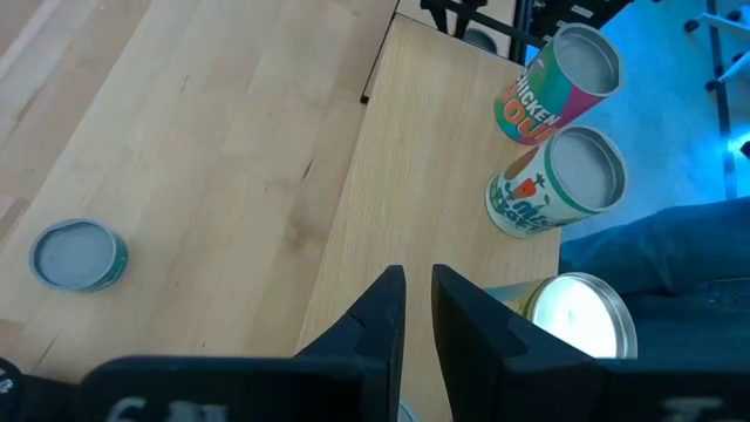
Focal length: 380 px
The gripper's remaining advance to be level with the teal-sided can at x=79, y=251 is 0.210 m.
The left/right gap between the gripper fingers and the teal-sided can at x=79, y=251 measures 0.281 m left.
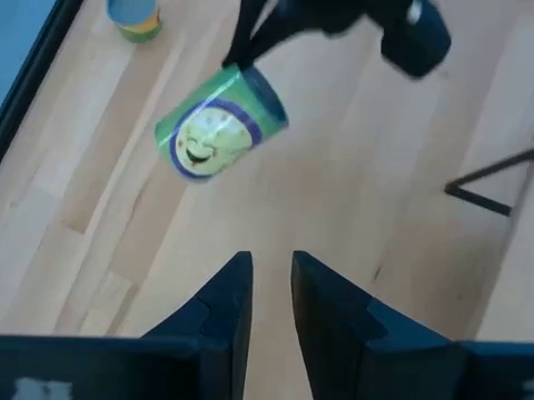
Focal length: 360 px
The gripper's remaining advance to be level with the green can at x=230, y=116 is 0.159 m.
The left/right gap between the gripper fingers and the green can at x=230, y=116 measures 0.014 m left.
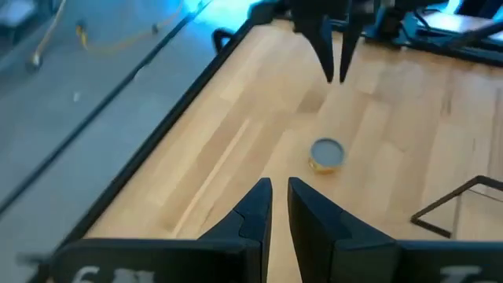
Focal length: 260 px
The gripper's remaining advance to be level with the yellow can at x=327, y=149 is 0.370 m.
The left/right gap between the gripper fingers and the yellow can at x=327, y=149 measures 0.133 m right.
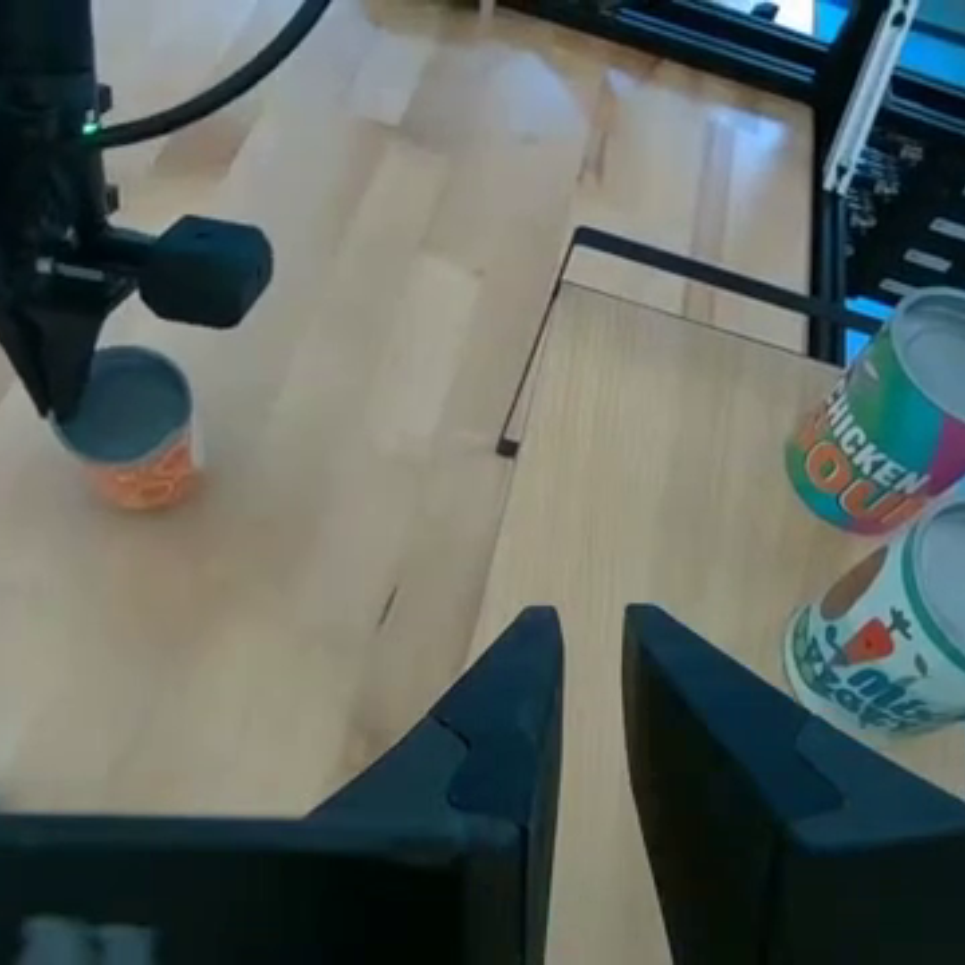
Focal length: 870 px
The gripper's remaining advance to be level with the can at x=942, y=390 is 0.207 m.
The left/right gap between the gripper fingers and the can at x=942, y=390 measures 0.147 m right.
